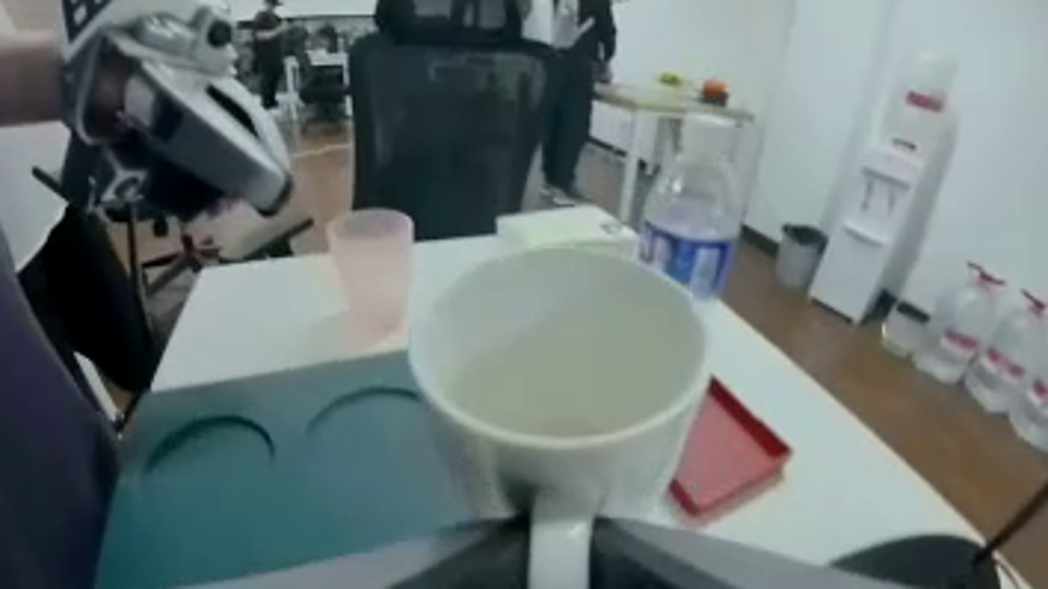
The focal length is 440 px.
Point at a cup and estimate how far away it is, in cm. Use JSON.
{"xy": [368, 241], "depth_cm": 41.5}
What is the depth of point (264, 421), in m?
0.225
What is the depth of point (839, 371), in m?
1.724
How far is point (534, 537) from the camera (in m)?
0.098
